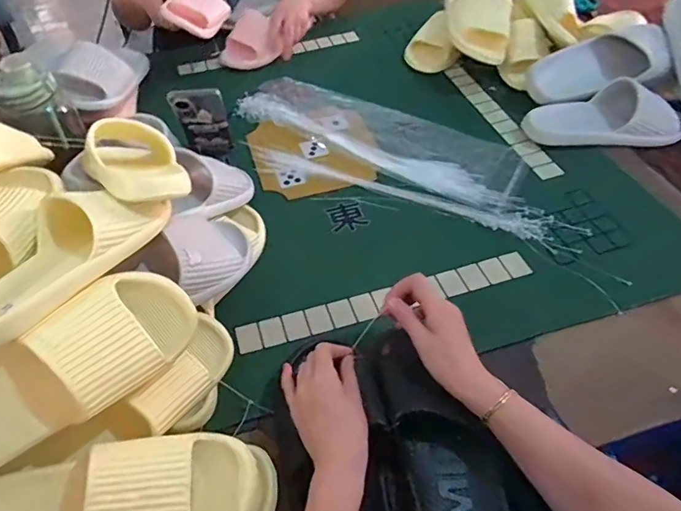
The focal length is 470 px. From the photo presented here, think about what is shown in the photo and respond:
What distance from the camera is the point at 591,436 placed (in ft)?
1.79

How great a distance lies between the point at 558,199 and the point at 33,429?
2.385 feet

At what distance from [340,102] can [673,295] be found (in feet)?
2.00

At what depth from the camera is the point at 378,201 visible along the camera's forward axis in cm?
72.9

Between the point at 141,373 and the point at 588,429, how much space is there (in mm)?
484

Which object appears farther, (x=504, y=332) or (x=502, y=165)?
(x=502, y=165)

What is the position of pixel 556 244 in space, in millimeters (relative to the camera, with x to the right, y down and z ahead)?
(298, -15, 680)

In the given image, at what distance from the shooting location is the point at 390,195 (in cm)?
73.4

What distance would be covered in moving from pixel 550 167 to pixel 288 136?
0.44m

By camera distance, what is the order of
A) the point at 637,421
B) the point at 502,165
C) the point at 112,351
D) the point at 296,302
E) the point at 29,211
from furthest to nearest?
the point at 502,165 > the point at 296,302 > the point at 637,421 > the point at 29,211 > the point at 112,351

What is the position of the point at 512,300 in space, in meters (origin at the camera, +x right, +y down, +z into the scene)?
(0.221, 0.058, 0.629)

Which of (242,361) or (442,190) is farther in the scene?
(442,190)

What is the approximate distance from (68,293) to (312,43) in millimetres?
848

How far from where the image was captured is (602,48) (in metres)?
0.87

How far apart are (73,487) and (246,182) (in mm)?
455

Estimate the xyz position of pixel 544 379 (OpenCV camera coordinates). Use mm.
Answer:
(238, 146, 575)

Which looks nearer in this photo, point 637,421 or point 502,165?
point 637,421

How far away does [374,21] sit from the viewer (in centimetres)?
110.7

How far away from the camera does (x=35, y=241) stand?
1.454ft

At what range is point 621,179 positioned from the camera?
751 millimetres

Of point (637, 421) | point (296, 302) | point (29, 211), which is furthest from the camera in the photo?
point (296, 302)

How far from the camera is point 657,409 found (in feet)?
1.80

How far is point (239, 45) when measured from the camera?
96.3 cm
